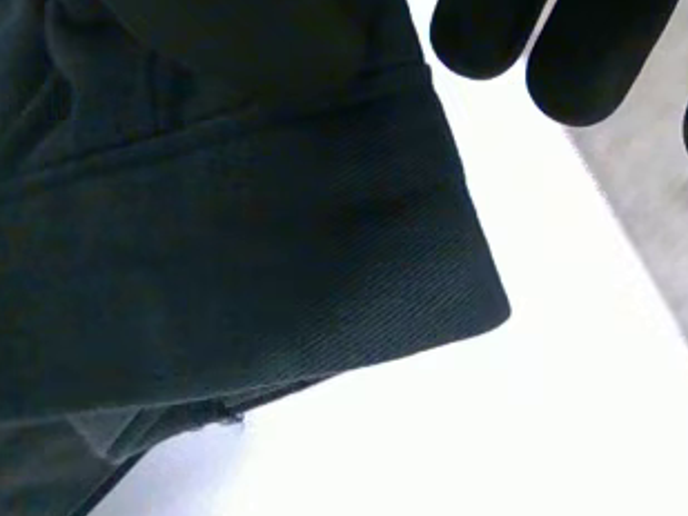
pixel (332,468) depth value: 42.4 cm
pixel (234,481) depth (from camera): 39.1 cm
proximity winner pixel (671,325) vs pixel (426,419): pixel (426,419)
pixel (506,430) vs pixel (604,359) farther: pixel (604,359)
